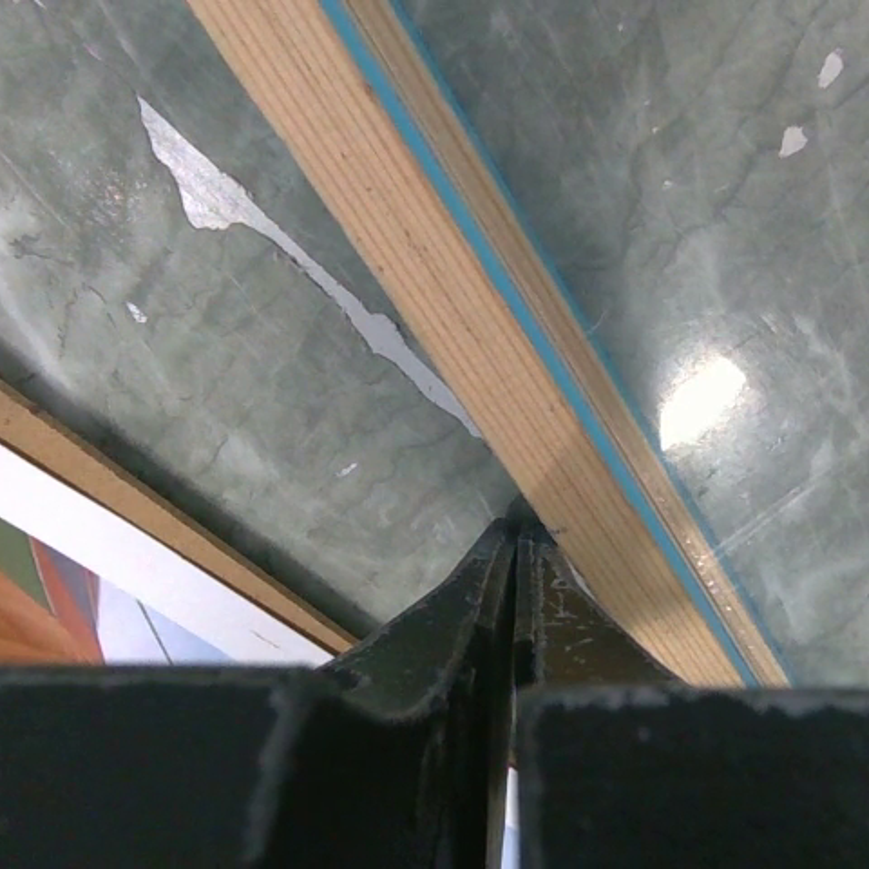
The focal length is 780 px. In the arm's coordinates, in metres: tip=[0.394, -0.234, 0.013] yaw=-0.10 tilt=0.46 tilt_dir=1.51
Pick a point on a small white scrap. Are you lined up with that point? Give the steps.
Small white scrap: at (795, 140)
Where the gripper would land: (520, 527)
Offset right in the picture ≈ 0.042 m
Offset up in the picture ≈ 0.071 m
Picture right, in the arm's axes = (cos(yaw), sin(yaw)) = (cos(-0.10), sin(-0.10)) = (0.995, -0.100)
Picture up, in the arm's axes = (-sin(yaw), cos(yaw)) = (0.100, 0.995)
Move = offset right × picture right + offset up × picture up = 0.042 × (0.995, -0.100) + 0.071 × (0.100, 0.995) = (0.049, 0.066) m
Target = tip + move = (0.394, -0.234) + (0.049, 0.066) = (0.443, -0.168) m
Distance to move = √(0.049² + 0.066²) = 0.082 m
Lined up (within 0.02 m)? 0.082 ≥ 0.02, so no
